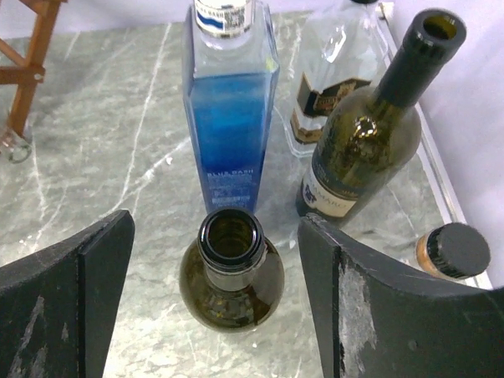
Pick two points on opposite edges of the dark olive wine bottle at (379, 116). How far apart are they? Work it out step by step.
Real size ≈ 6.6 cm
Endpoints: (352, 92), (416, 149)
Apparent size = √((416 - 352)² + (149 - 92)²) = 86 px
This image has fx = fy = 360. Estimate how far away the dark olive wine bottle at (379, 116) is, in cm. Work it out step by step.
Depth = focal length × real size / apparent size = 360 × 6.6 / 86 = 27.6 cm
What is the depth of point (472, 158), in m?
0.47
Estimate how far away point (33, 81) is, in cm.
44.7
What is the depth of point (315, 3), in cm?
60.0
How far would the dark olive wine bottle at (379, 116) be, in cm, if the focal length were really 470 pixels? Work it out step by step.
Depth = focal length × real size / apparent size = 470 × 6.6 / 86 = 36.1 cm
